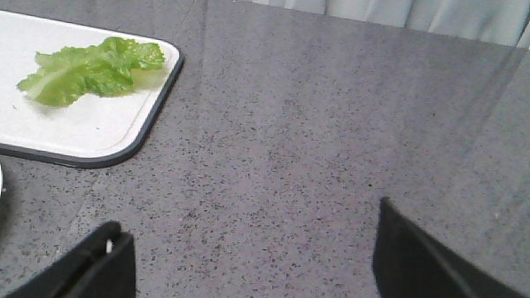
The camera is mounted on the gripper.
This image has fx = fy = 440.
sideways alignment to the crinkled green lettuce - 17.8 cm left
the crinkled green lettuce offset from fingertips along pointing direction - 33.4 cm
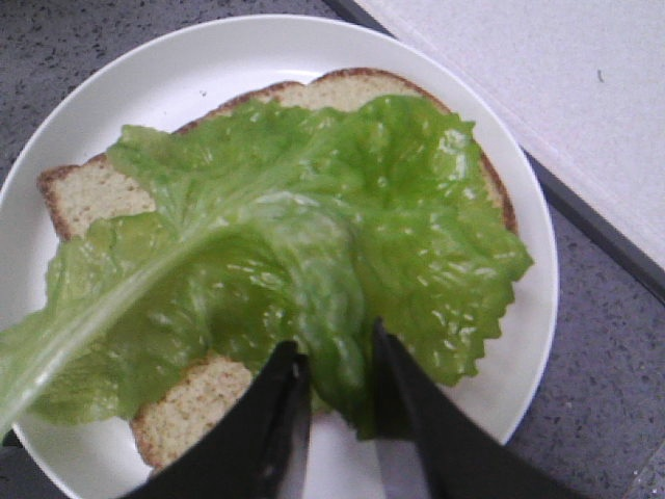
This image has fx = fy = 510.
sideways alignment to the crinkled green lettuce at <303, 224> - 0.9 cm left
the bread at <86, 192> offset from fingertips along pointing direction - 6.6 cm
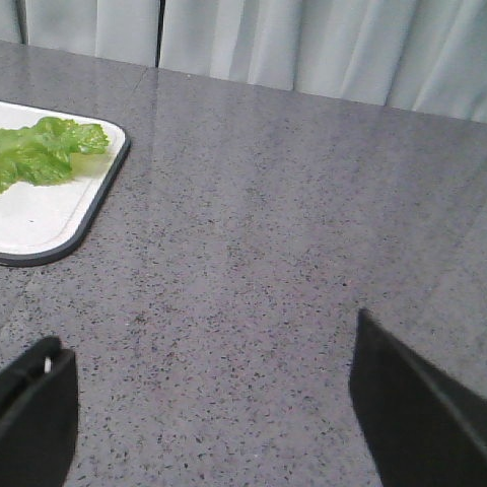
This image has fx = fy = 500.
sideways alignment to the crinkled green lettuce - 18.1 cm left
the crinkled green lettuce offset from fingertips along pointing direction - 33.3 cm
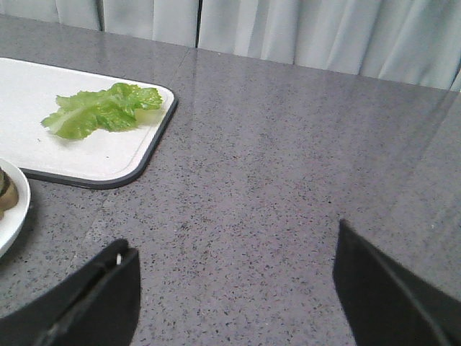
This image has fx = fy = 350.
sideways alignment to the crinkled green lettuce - 18.0 cm left
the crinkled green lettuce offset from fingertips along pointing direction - 33.2 cm
